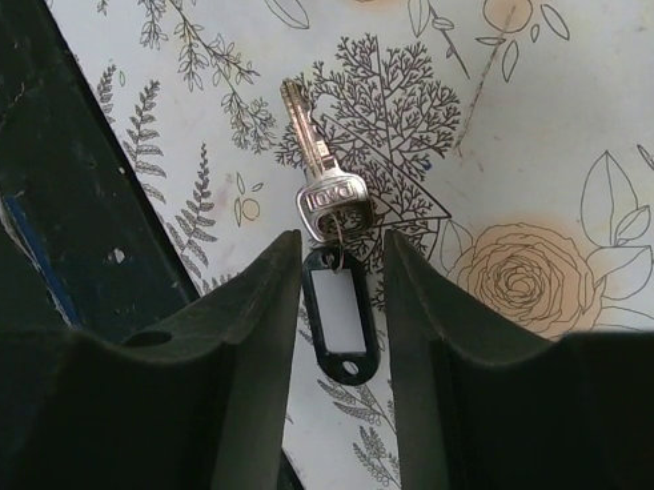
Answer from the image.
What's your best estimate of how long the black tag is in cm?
4.9 centimetres
